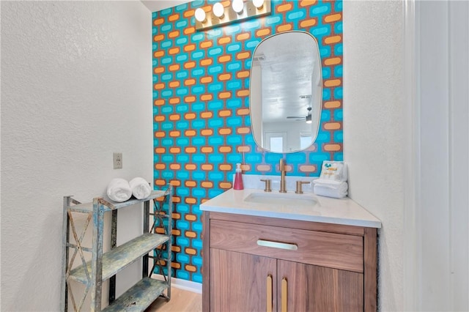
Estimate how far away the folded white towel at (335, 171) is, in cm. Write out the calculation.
Edges: (320, 171), (347, 171)
Actual size: about 16.3 cm
Size in pixels = 347 - 320 = 27 px
Focal length: about 180 px
Distance from the camera = focal length * actual size / size in pixels = 180 * 16.3 / 27 = 108.7 cm
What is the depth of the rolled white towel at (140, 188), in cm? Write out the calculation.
Edges: (130, 188), (152, 188)
Actual size: about 13.6 cm
Size in pixels = 152 - 130 = 22 px
Distance from the camera = focal length * actual size / size in pixels = 180 * 13.6 / 22 = 111.3 cm
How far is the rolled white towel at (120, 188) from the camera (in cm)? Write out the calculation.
Edges: (106, 190), (131, 190)
Actual size: about 15.5 cm
Size in pixels = 131 - 106 = 25 px
Distance from the camera = focal length * actual size / size in pixels = 180 * 15.5 / 25 = 111.6 cm
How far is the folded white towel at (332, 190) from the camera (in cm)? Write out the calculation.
Edges: (313, 191), (347, 190)
Actual size: about 20.0 cm
Size in pixels = sqrt((347 - 313)^2 + (191 - 190)^2) = 34 px
Distance from the camera = focal length * actual size / size in pixels = 180 * 20.0 / 34 = 105.9 cm
